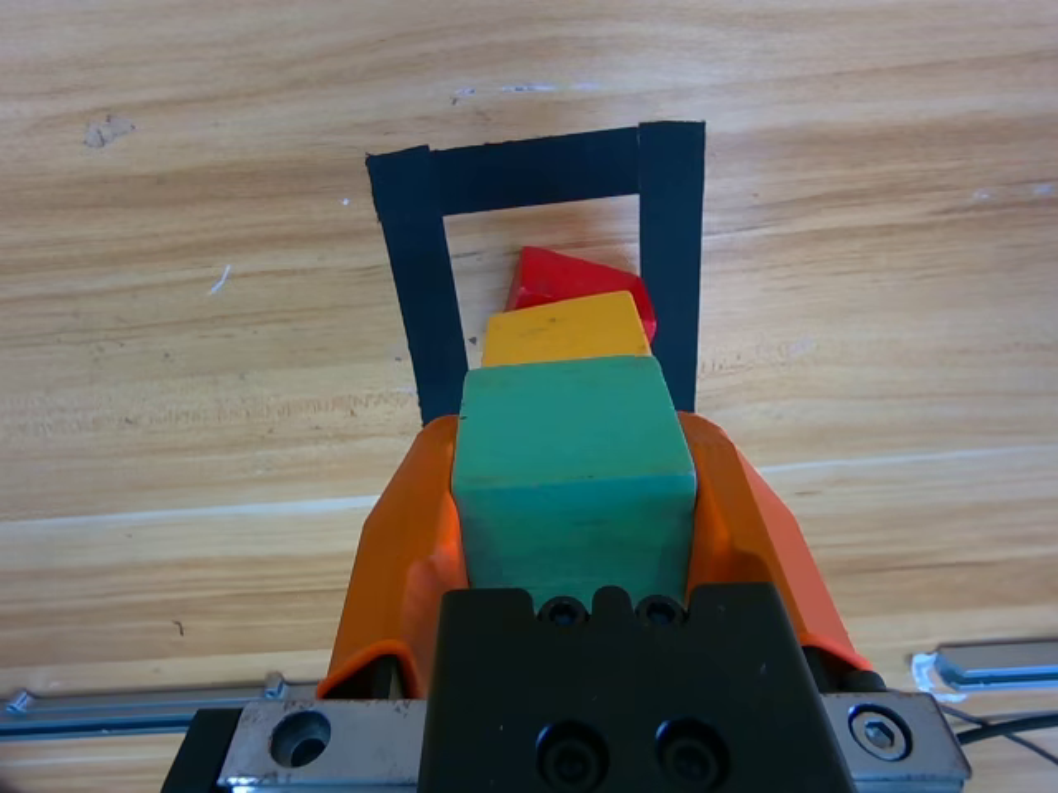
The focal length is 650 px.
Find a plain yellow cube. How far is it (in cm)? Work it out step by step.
Location: (597, 326)
Opposite edges: (486, 334), (641, 322)
Size in the image = sqrt((641 - 486)**2 + (334 - 322)**2) = 155 px
Actual size ~ 3.9 cm
Depth = focal length * actual size / size in the image = 650 * 3.9 / 155 = 16.4 cm
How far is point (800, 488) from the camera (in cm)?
26.1
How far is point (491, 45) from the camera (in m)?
0.18
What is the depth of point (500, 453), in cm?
11.7
